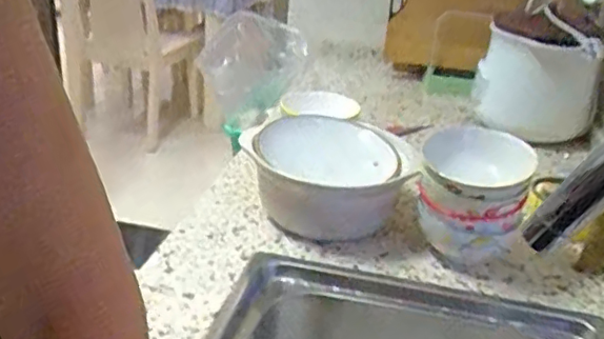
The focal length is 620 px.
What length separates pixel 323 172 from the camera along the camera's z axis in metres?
0.828

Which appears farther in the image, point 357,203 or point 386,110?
point 386,110

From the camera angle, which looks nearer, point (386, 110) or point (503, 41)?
point (503, 41)

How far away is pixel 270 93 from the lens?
51.74 inches

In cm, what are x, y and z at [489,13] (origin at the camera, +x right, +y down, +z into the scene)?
(34.3, -28.6, 111.4)

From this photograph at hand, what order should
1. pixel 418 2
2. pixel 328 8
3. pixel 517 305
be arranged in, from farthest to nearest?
pixel 328 8 → pixel 418 2 → pixel 517 305

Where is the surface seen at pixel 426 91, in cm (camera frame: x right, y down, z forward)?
(25.9, -16.3, 127.1)

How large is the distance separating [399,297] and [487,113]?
0.557m

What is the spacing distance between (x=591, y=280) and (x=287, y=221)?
0.375 m

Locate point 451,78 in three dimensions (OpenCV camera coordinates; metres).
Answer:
(0.296, -0.180, 1.207)

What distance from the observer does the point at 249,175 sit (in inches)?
34.47

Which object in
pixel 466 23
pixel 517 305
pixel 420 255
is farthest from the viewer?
pixel 466 23

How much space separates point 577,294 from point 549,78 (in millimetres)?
400

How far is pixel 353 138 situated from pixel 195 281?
0.289 metres

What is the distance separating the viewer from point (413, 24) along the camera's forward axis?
130.4 cm

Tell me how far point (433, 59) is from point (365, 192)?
575 mm

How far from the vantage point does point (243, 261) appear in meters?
0.705

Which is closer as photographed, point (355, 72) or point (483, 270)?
point (483, 270)

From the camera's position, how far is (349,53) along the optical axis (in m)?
1.413

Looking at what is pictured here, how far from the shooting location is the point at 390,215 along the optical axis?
0.794 m

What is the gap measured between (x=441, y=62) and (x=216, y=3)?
5.177ft

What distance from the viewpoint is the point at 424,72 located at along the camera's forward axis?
1286 mm

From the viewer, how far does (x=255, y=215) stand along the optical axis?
80.2 cm
